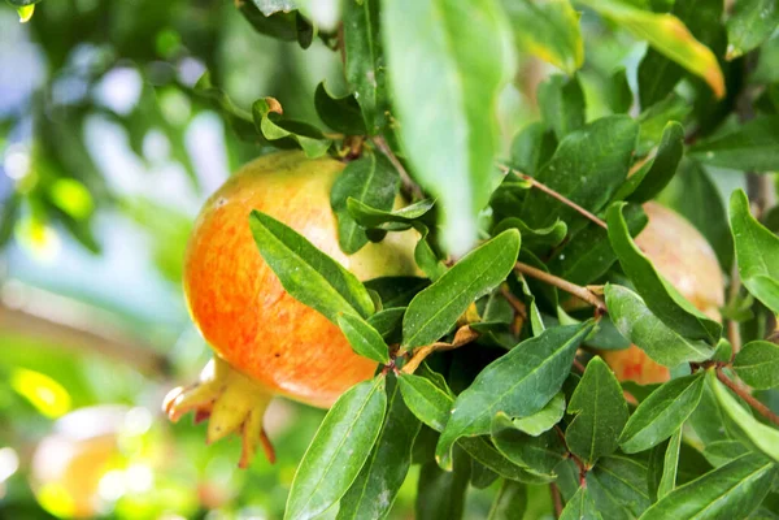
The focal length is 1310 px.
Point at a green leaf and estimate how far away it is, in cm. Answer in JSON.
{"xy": [514, 384], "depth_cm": 38.3}
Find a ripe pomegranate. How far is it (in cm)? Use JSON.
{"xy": [262, 307], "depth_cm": 42.6}
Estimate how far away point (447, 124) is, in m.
0.286
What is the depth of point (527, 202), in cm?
45.3
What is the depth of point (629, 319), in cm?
38.8
